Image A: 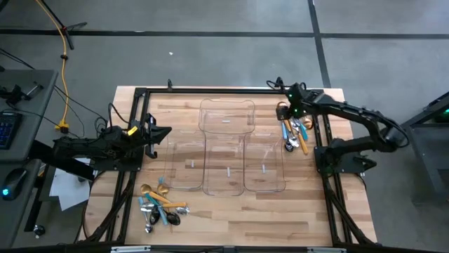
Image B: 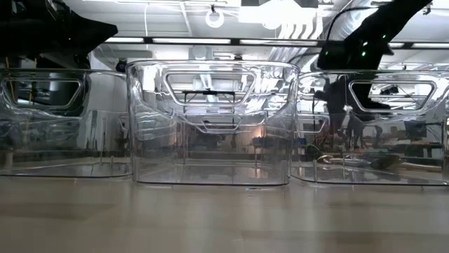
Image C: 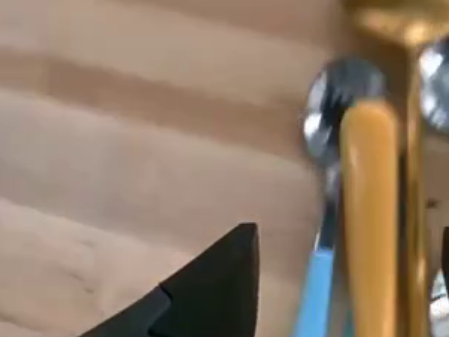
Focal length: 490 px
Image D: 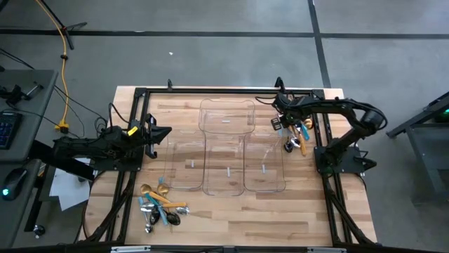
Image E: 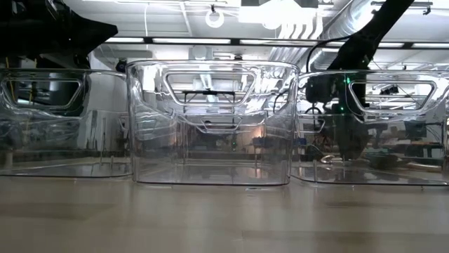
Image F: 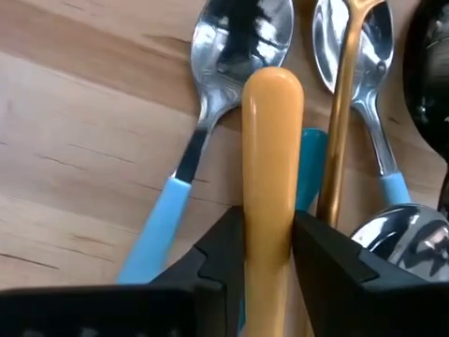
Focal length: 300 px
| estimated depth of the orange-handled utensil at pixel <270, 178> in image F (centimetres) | 9 |
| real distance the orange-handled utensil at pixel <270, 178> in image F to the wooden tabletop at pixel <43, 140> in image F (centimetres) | 7 |
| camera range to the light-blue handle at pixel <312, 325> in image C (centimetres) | 17 |
